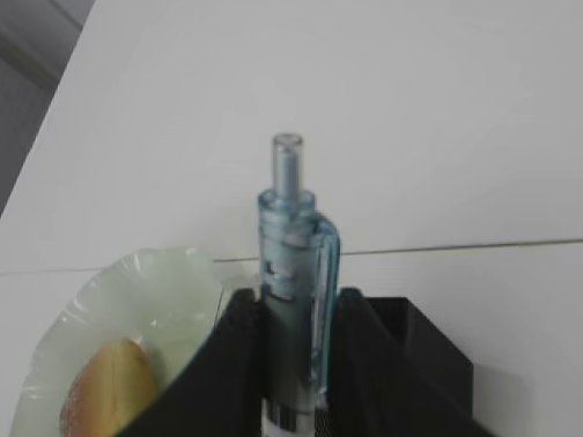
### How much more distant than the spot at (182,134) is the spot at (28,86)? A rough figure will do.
Roughly 767 mm.

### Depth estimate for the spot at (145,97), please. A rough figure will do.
699 mm or so.

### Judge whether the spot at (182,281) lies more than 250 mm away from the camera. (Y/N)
Y.

